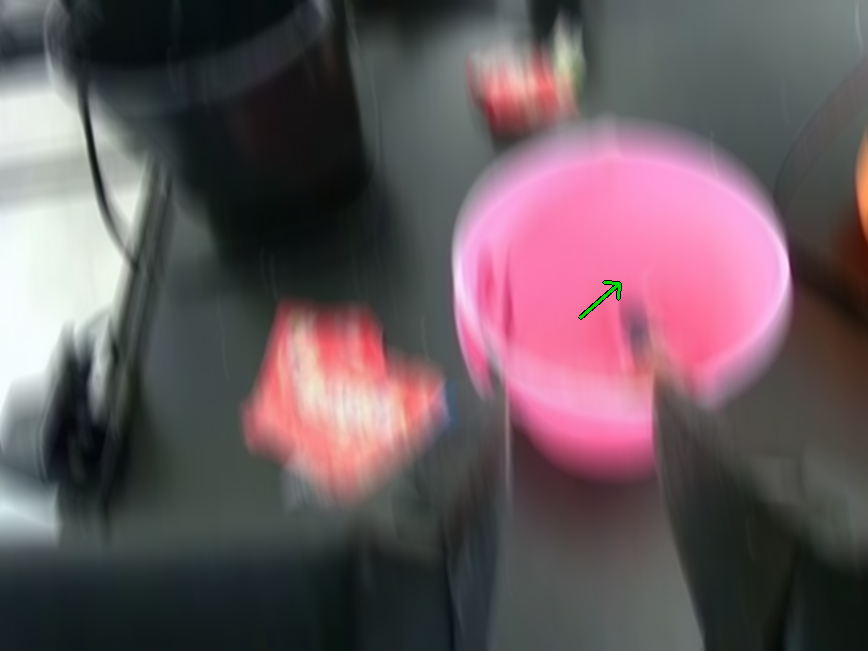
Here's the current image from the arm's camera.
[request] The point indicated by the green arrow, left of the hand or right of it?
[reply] right
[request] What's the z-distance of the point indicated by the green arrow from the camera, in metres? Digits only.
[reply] 0.369
